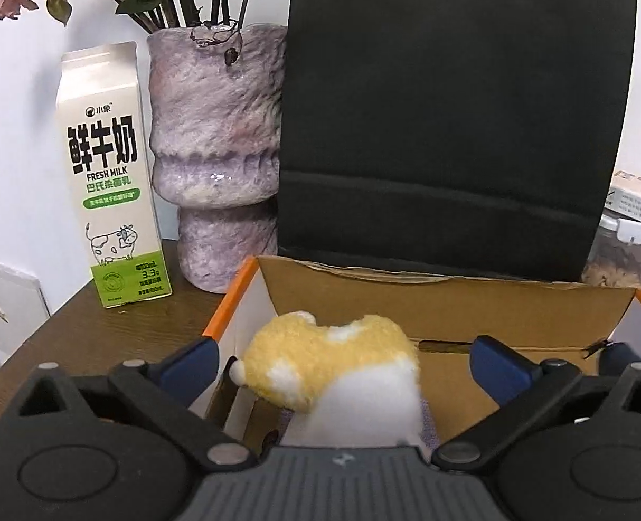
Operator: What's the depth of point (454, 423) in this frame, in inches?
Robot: That's 9.6 in.
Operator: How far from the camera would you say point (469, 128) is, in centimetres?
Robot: Looks like 24.9 cm.
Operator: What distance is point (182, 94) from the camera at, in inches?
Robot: Depth: 10.5 in.
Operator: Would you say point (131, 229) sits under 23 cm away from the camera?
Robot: No
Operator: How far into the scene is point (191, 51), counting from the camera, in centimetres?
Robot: Point (191, 51) sits about 25.0 cm away.
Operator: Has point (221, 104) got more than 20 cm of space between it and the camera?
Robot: Yes
